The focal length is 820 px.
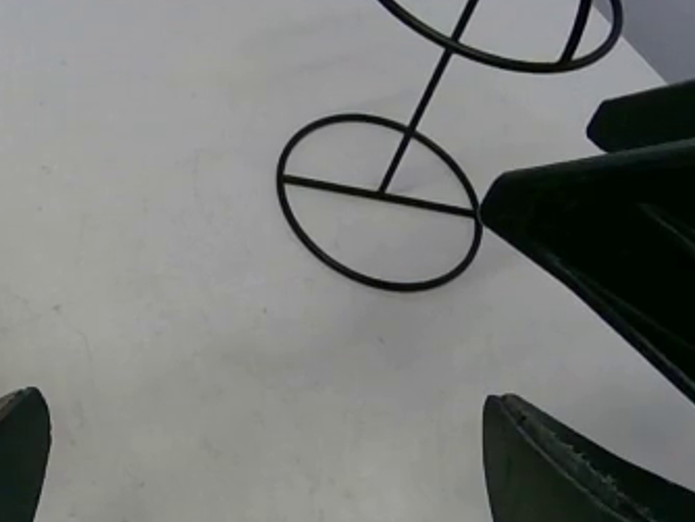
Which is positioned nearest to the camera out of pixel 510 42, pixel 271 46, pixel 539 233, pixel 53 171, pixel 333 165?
pixel 539 233

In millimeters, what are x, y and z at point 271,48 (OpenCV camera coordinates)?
(-56, -153, 599)

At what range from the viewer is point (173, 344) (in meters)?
0.441

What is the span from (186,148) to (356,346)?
0.167 meters

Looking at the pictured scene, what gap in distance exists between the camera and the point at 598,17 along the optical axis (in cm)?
76.7

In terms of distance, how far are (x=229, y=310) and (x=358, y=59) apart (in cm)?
25.1

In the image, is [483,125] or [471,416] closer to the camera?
[471,416]

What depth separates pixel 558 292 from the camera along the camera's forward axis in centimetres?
55.7

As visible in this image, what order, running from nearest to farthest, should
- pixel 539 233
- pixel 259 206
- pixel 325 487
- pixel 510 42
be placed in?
pixel 539 233 < pixel 325 487 < pixel 259 206 < pixel 510 42

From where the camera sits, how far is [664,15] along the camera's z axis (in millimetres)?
795

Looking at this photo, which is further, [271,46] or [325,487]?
[271,46]

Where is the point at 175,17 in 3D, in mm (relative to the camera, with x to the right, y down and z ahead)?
(-122, -172, 585)

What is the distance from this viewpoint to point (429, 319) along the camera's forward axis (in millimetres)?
509

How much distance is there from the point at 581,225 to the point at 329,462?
28.2 cm

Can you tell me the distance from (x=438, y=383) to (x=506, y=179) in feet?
1.012

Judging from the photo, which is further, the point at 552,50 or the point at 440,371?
the point at 552,50

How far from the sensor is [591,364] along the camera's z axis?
531mm

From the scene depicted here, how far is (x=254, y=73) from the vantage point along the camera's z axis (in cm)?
57.9

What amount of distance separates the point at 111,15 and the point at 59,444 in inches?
12.35

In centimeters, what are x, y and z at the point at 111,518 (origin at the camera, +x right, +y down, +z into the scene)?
(-11.3, 12.3, 37.8)

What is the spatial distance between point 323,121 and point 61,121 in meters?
0.175

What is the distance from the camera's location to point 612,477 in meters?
0.101

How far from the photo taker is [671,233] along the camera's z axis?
171 millimetres
